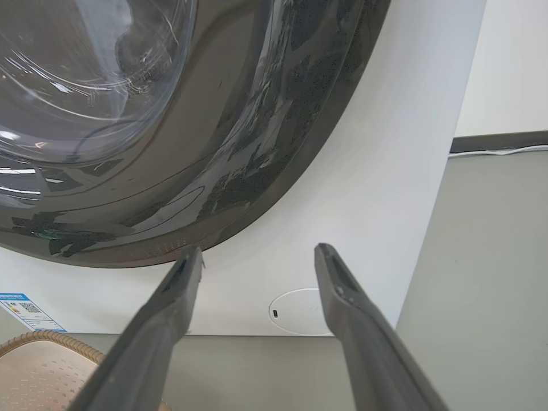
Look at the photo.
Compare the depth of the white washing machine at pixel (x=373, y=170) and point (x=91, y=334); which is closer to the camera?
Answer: The white washing machine at pixel (x=373, y=170).
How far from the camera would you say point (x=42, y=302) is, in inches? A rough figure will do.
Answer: 15 inches.
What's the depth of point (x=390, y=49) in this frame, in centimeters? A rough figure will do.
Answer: 16 centimeters.
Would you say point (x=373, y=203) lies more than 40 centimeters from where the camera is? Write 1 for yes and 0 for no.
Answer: 0
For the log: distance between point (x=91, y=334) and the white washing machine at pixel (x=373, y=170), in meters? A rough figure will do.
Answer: 0.50 meters.
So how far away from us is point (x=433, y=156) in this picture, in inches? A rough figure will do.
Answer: 8 inches.
